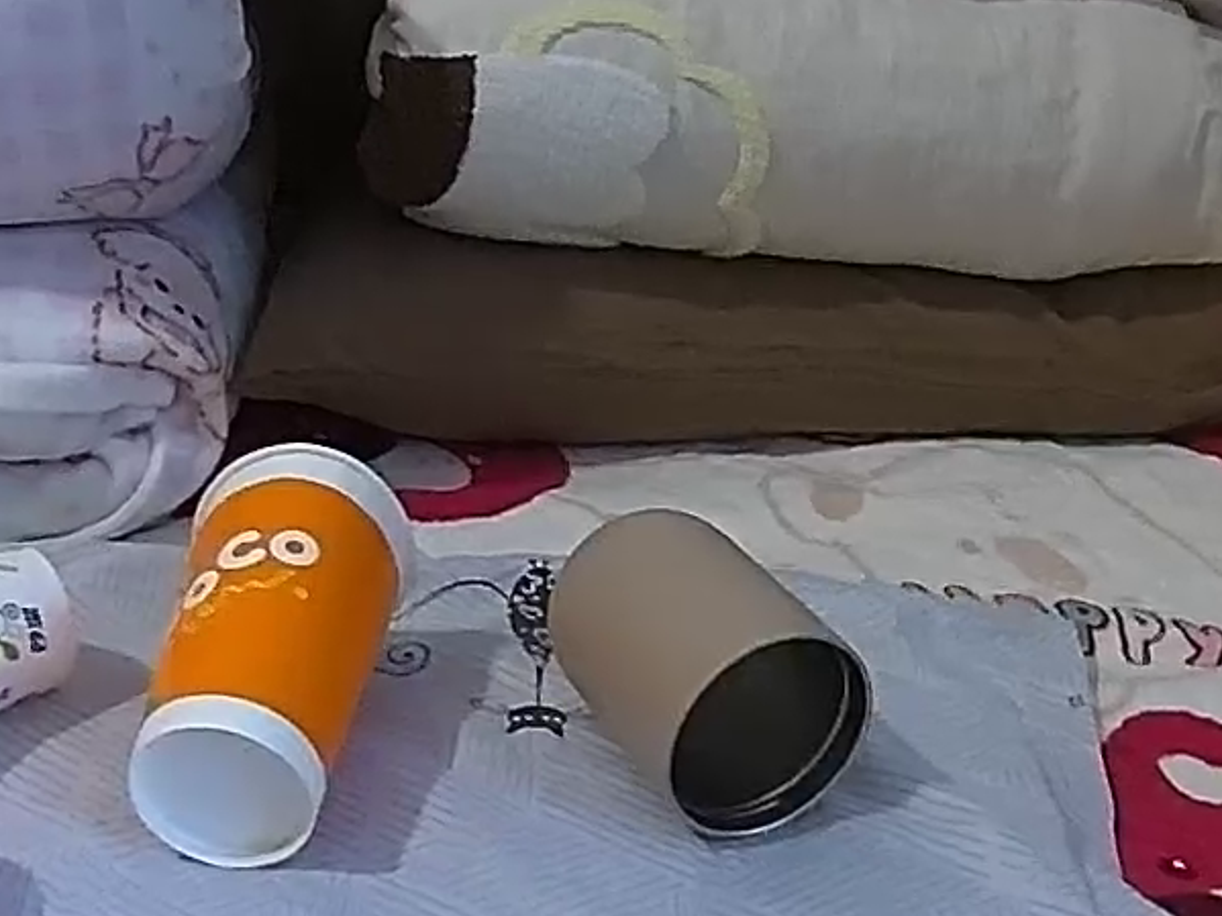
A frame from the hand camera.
- In standard pixel coordinates, does the tan cup seen at 684,645 have a larger x-coordinate than the orange COCO paper cup seen at 298,535? Answer in JSON.
- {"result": "yes"}
- To give the tan cup seen at 684,645 more sideways clearance from the orange COCO paper cup seen at 298,535, which way should the tan cup seen at 684,645 be slid in the image, left or right? Answer in JSON.
- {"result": "right"}
